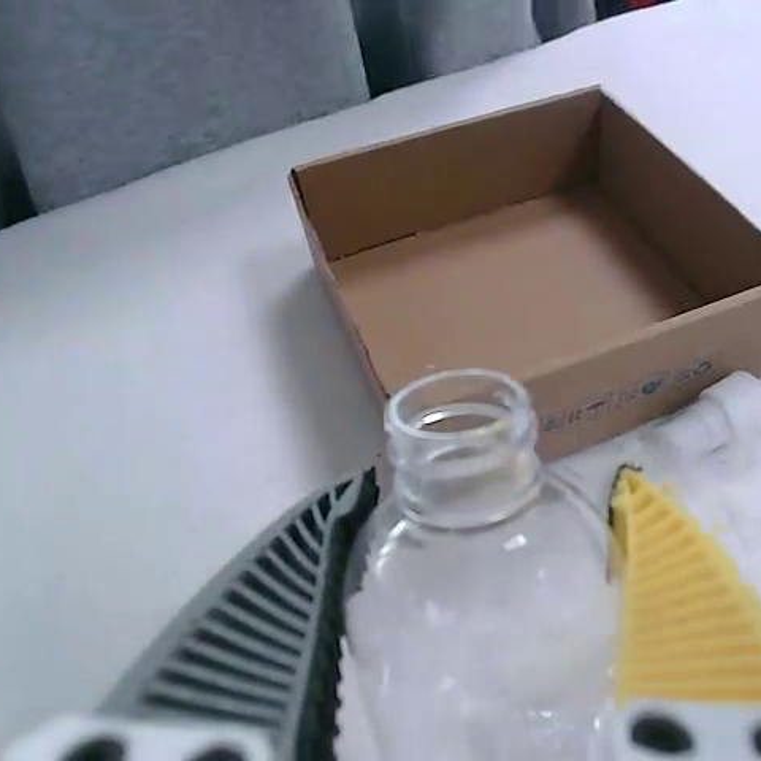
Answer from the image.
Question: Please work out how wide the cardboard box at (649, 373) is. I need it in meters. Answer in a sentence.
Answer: My estimate is 0.172 m.

